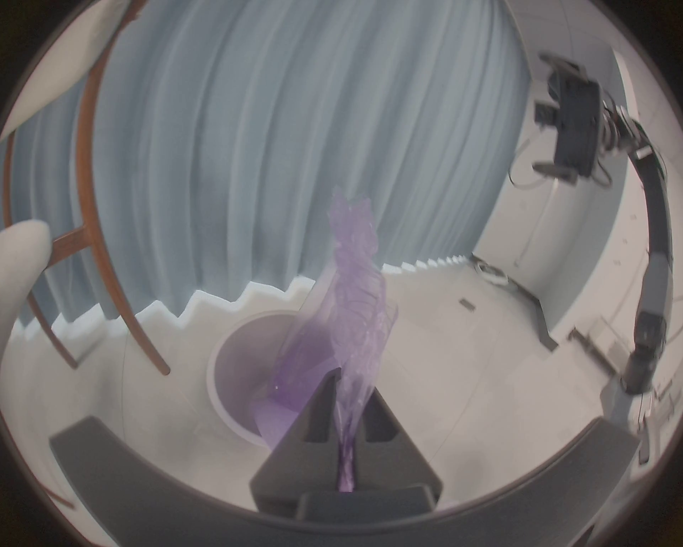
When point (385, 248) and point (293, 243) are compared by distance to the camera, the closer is point (293, 243).
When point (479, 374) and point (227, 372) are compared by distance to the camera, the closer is point (227, 372).
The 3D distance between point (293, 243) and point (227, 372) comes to 44.7 centimeters.
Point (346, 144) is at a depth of 53.4 centimeters.
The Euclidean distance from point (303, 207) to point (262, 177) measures 15.9 centimeters.
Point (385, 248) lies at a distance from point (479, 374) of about 74.6 centimeters.
